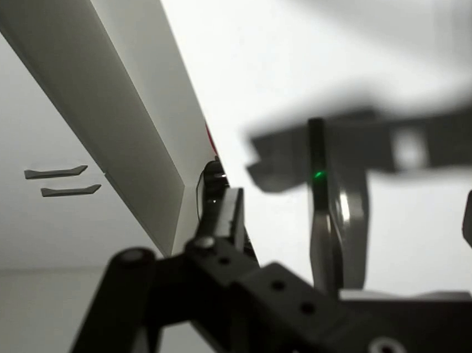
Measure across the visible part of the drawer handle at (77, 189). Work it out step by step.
True size: about 15.5 cm
Opposite edges: (41, 192), (98, 188)
Size in pixels = sqrt((98 - 41)^2 + (192 - 188)^2) = 57 px
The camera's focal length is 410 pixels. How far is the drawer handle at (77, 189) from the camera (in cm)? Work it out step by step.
Depth = focal length * true size / size in pixels = 410 * 15.5 / 57 = 111.5 cm
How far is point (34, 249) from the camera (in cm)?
135.9
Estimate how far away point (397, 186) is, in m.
0.176
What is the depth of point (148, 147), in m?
1.253
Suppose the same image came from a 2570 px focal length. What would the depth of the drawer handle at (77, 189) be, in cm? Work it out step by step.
Depth = focal length * true size / size in pixels = 2570 * 15.5 / 57 = 698.9 cm
